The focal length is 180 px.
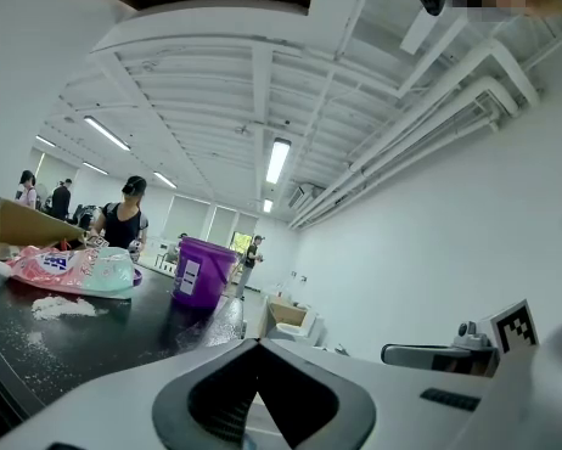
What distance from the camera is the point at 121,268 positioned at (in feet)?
0.889

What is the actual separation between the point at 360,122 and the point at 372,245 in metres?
1.351

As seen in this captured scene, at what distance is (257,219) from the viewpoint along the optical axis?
4468 mm

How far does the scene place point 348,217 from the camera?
2.975 m

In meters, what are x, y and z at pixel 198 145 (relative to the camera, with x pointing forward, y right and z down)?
(3.051, -1.440, -1.490)

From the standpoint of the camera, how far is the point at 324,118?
191.4 cm

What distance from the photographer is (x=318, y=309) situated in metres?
2.854

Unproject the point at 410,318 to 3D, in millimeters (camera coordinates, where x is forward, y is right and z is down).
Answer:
(1210, 1041, 686)

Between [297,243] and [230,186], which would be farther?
[297,243]

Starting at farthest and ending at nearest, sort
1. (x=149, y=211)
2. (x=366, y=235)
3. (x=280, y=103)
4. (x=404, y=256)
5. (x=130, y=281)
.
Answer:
(x=149, y=211)
(x=366, y=235)
(x=280, y=103)
(x=404, y=256)
(x=130, y=281)

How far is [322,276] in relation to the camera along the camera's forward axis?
3.183 m

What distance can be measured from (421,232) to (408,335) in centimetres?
83.8

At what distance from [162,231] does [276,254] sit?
9.562 ft

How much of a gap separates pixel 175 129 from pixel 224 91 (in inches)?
54.19

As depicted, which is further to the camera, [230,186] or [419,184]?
[230,186]

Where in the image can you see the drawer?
[264, 442]

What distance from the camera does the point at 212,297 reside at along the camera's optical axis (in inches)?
16.71

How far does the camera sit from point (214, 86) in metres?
1.740
